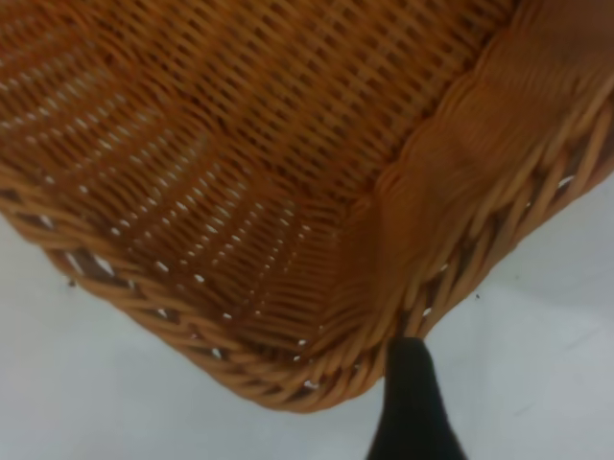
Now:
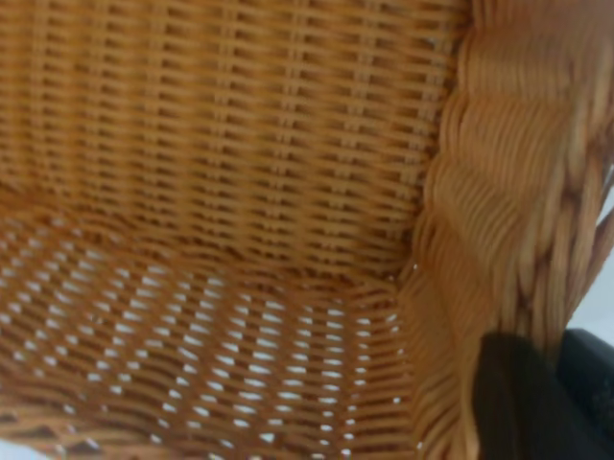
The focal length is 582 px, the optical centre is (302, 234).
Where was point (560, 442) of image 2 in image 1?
on the gripper
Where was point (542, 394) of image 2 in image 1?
on the gripper
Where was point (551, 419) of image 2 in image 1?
on the gripper
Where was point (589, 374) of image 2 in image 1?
on the gripper
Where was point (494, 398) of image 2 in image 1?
on the gripper
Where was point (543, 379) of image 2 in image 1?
on the gripper
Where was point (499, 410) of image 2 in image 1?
on the gripper
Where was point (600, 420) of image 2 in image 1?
on the gripper
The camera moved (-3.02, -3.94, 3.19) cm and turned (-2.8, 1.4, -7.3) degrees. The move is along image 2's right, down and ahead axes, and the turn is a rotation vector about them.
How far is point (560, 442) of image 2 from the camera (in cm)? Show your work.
Same point in image 1: it moves with the camera, so can't triangulate
Depth by eye ~ 8.6 cm
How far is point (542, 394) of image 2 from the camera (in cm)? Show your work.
Same point in image 1: it moves with the camera, so can't triangulate
Depth by eye ~ 9.9 cm
